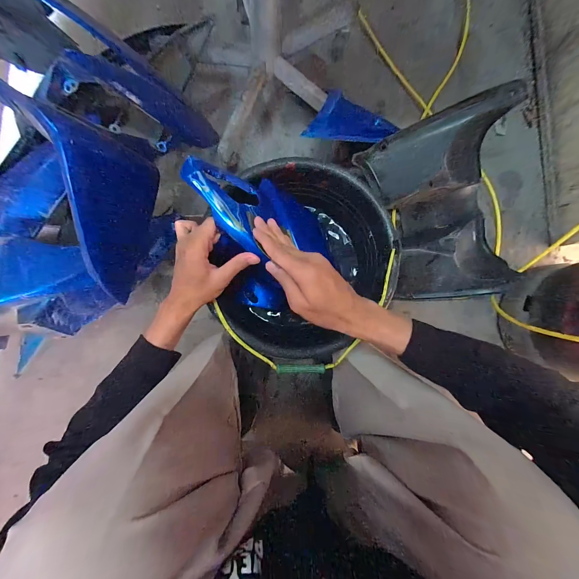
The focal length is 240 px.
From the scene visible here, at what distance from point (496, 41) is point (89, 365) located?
5.154ft

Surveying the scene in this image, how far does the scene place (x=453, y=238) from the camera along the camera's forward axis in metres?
0.612

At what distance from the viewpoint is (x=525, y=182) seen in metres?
0.724

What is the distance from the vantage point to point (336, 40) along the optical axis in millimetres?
691

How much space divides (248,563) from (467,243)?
728 millimetres

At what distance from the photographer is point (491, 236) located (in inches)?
26.24

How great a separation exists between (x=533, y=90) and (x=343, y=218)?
2.536ft

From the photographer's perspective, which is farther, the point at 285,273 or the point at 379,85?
the point at 379,85

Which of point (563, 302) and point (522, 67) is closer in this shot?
point (563, 302)

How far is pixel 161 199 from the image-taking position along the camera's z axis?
2.017 ft

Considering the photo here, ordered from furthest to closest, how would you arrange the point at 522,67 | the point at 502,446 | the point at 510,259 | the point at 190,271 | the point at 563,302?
the point at 522,67 → the point at 510,259 → the point at 563,302 → the point at 190,271 → the point at 502,446

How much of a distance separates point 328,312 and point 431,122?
1.721 ft

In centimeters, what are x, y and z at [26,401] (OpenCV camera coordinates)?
(-66.3, 28.2, 61.7)

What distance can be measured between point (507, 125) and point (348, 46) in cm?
52.7

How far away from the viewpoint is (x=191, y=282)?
320 millimetres

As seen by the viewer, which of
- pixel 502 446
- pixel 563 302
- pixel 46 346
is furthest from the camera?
pixel 46 346

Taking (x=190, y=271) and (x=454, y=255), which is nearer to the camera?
(x=190, y=271)

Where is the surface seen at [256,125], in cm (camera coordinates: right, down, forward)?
(-9.2, -45.9, 68.3)

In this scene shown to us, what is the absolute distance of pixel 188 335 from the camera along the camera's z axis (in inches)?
23.31

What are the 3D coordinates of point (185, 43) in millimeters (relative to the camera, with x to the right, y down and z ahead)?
(-225, -530, 528)

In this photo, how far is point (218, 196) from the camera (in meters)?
0.311

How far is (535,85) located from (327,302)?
1023 mm

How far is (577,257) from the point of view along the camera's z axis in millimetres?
690
